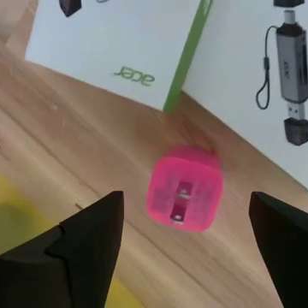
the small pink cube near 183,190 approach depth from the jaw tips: 2.0 centimetres
